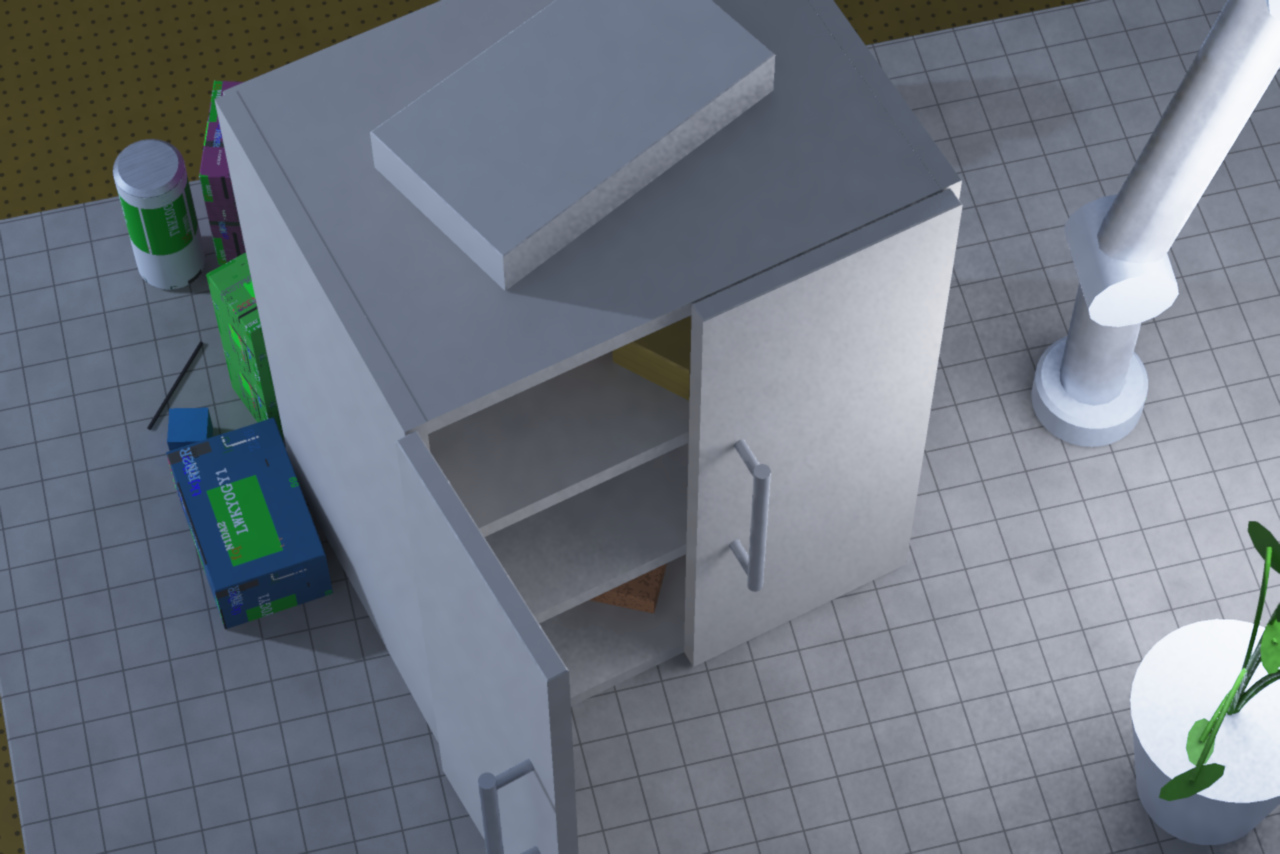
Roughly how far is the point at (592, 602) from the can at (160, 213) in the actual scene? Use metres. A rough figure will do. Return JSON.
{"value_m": 0.4}
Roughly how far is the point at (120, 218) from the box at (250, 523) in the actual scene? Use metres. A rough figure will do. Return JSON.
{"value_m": 0.3}
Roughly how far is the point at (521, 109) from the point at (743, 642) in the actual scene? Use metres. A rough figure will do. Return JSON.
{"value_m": 0.5}
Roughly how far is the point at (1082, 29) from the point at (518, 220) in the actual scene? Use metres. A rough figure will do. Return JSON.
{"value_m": 0.9}
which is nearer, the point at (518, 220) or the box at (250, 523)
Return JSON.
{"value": "point at (518, 220)"}
